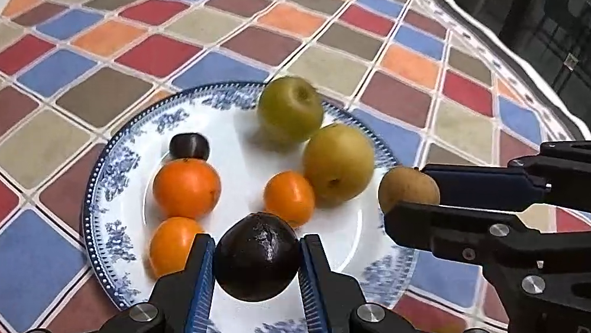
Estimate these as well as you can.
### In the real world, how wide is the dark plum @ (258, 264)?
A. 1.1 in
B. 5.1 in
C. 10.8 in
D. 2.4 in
A

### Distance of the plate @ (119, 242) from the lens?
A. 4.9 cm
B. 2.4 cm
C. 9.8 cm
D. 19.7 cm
D

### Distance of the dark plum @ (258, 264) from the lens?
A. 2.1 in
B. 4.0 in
B

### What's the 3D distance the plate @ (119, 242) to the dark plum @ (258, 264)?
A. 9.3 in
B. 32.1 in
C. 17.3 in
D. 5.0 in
D

